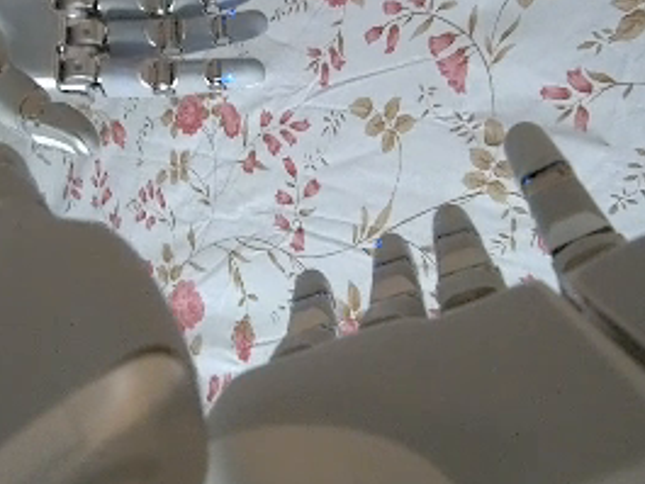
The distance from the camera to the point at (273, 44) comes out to 59.3 centimeters.
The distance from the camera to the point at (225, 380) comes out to 64.5 centimeters.
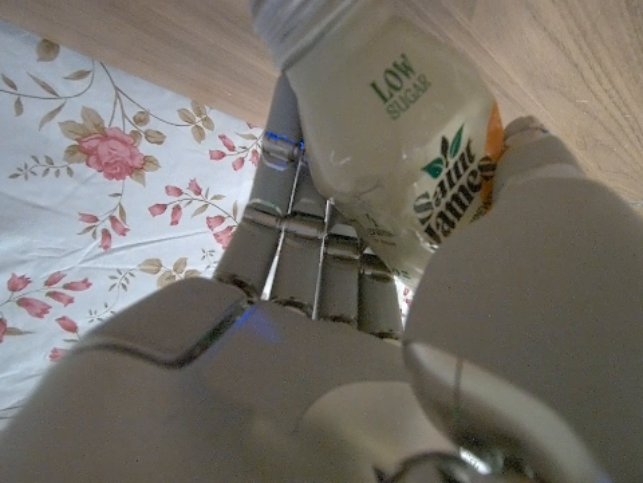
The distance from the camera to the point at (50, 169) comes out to 35.2 centimeters.
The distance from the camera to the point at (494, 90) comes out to 22.1 centimeters.
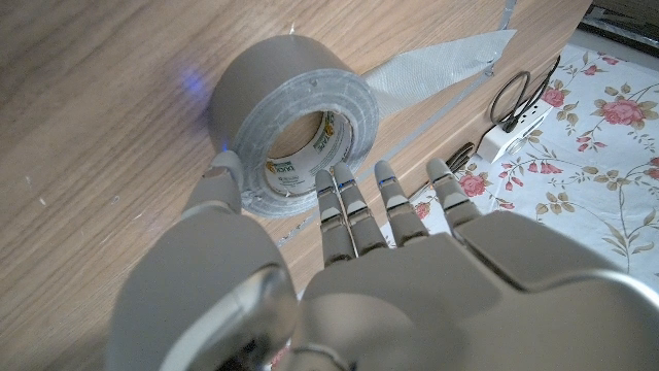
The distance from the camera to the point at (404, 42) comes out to 21.2 centimeters.
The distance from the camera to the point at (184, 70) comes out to 13.9 centimeters.
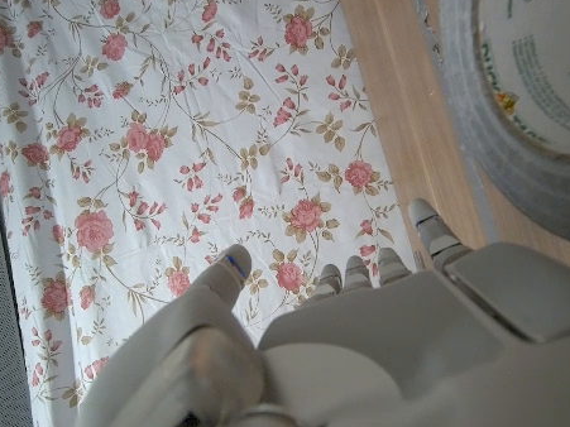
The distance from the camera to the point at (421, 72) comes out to 27.5 centimeters.
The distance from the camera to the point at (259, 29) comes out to 55.1 centimeters.
